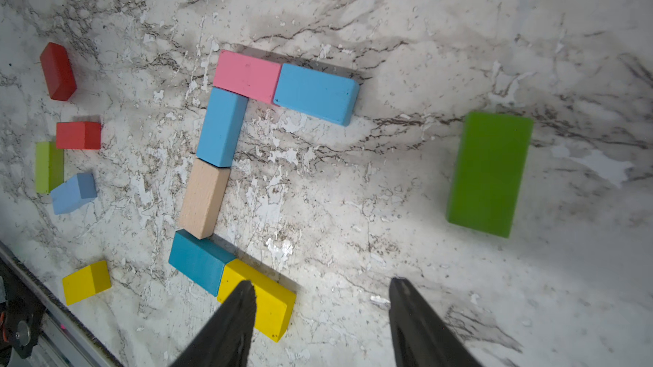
If I want the jaws centered on the red block at (x=57, y=71) vertically in the wrist view, how far up or down do I go? Report lengths in cm. Round it.
=> 4 cm up in the wrist view.
To aim straight at the green block at (x=496, y=135), how far up or down in the gripper's own frame should the gripper travel? Report lengths in cm. Round it.
=> Move 4 cm up.
left or right of the gripper, the red block at (x=57, y=71)?
=> The red block at (x=57, y=71)? left.
Determine if the yellow rectangular wooden block at (x=87, y=281) is positioned left of the end effector. Return a boolean.
=> True
Is the green block at (x=496, y=135) to the gripper's left or to its right?
=> Right.
Along the line the hand is pointing, how far ahead of the fingertips does the red block at (x=57, y=71) lie? Report lengths in cm. Round it.
=> Around 24 cm to go.
What is the remaining forward travel for the fingers to reach the green block at (x=496, y=135)? Report lengths in cm. Round it.
=> 6 cm or so.
